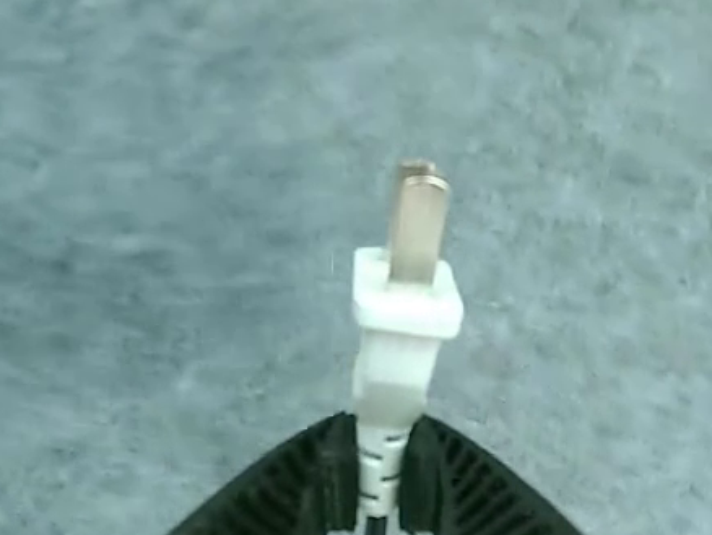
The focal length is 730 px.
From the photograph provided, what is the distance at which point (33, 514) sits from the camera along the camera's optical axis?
0.176 metres

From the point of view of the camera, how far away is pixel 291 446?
0.115 metres

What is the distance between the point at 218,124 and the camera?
0.169m

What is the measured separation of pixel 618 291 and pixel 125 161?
0.384 ft

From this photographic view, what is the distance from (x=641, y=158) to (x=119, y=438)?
0.454 feet

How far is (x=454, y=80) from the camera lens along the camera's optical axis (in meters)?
0.169

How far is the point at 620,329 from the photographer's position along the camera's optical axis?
0.172 meters

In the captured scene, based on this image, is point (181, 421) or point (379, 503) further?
point (181, 421)

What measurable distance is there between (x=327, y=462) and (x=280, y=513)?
0.045 feet

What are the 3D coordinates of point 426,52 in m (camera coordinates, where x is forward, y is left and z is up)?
(0.169, -0.016, 0.049)

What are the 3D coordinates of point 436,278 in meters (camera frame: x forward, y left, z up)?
(0.105, -0.012, -0.002)

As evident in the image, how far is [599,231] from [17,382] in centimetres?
13.8

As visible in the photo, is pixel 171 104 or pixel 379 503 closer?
pixel 379 503

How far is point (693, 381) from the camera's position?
17.3cm

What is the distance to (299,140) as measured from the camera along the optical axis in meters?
0.169

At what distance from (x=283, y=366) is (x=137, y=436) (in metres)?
0.037

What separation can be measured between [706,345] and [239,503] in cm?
12.5

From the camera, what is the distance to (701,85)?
0.169 metres

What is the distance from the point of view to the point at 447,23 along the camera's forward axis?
0.169 metres

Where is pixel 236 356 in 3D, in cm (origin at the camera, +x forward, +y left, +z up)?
(17.2, 2.7, -2.1)
